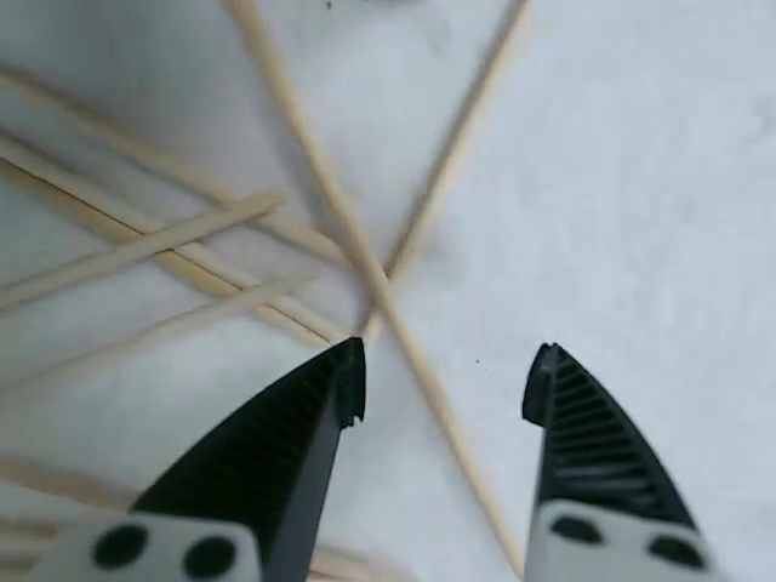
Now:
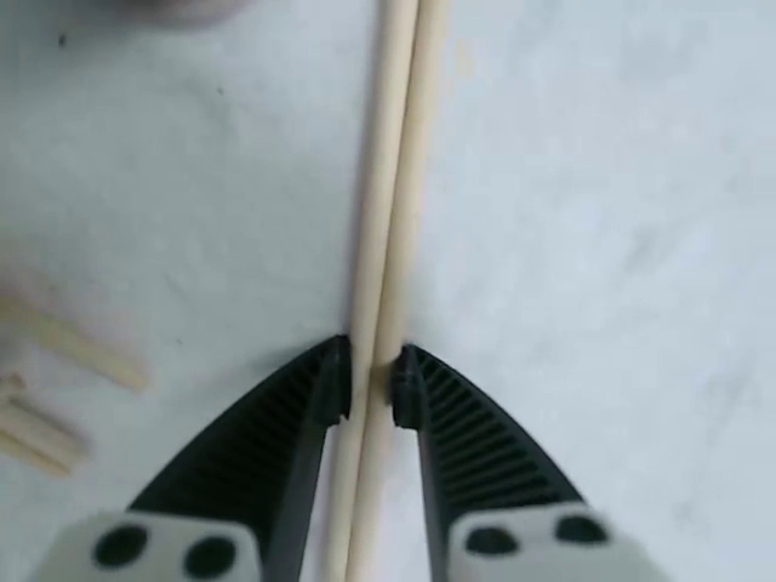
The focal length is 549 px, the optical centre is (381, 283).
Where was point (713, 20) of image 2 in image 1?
out of view
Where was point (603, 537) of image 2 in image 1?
on the gripper
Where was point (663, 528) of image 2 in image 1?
out of view
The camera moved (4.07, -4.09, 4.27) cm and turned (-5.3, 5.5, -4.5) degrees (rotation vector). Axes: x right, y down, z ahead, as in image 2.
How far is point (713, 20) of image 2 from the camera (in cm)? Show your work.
Match in image 1: out of view, so can't triangulate
Estimated depth ≈ 9.8 cm
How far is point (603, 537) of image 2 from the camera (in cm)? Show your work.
Match in image 1: it moves with the camera, so can't triangulate
Estimated depth ≈ 7.6 cm
